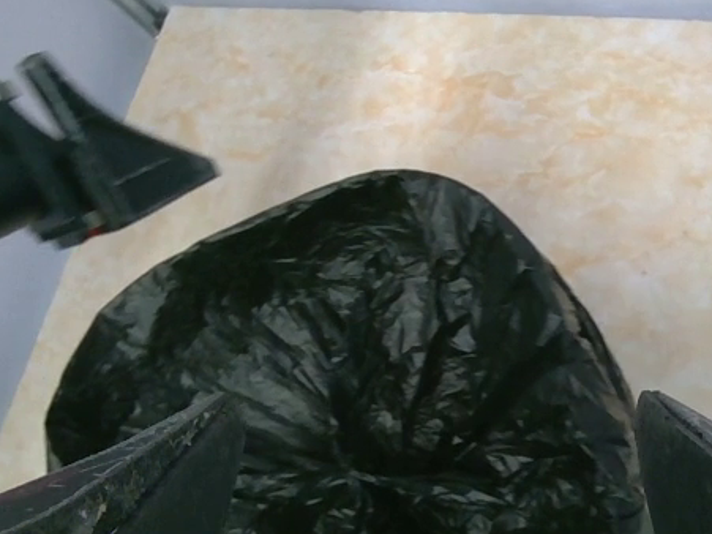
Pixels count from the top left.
Query: Okay, the point at (98, 395) versus the point at (695, 512): which one's closer to the camera?
Result: The point at (695, 512)
Query: Okay, the point at (56, 485) versus the point at (232, 212): which one's closer to the camera?
Result: The point at (56, 485)
Query: Okay, the point at (90, 231) versus the point at (539, 373): which one's closer to the camera?
Result: The point at (539, 373)
